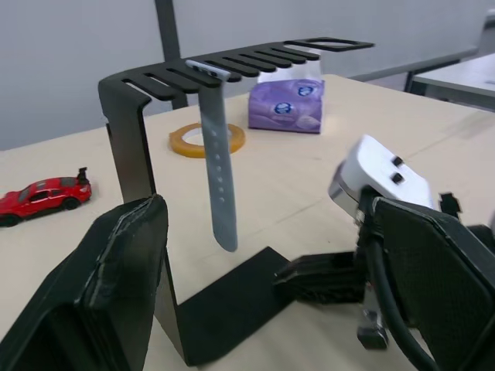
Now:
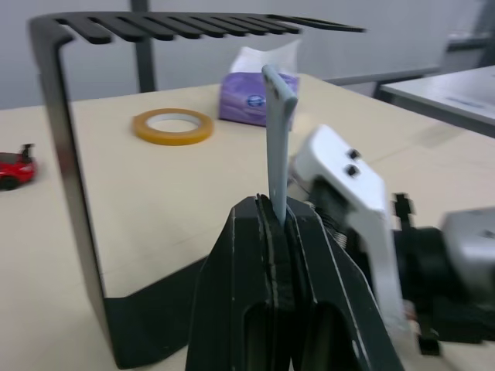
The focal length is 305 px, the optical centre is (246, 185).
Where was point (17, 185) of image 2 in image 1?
[77, 204]
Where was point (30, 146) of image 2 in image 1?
[85, 169]
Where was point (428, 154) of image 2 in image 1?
[466, 145]
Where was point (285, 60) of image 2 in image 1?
[310, 65]
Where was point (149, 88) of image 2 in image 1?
[180, 104]
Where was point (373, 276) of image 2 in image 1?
hidden
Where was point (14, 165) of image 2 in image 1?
[73, 187]
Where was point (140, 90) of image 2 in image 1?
[172, 108]
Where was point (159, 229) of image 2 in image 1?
[204, 238]
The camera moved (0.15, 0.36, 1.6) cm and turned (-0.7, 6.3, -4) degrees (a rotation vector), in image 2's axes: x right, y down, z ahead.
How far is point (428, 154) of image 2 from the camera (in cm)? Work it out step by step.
Same point in image 1: (466, 145)
Lens distortion: small
Without the rotation = (466, 145) rotated by (0.7, -6.3, 4) degrees = (421, 157)
Disparity in x = 421 − 428 = -7 px, too small to triangulate
Estimated depth ≈ 45.8 cm
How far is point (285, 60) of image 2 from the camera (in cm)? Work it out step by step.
Same point in image 1: (310, 65)
Lens distortion: small
Without the rotation = (310, 65) rotated by (0.7, -6.3, 4) degrees = (284, 66)
Disparity in y = 66 − 60 = 6 px, too small to triangulate
Estimated depth ≈ 50.3 cm
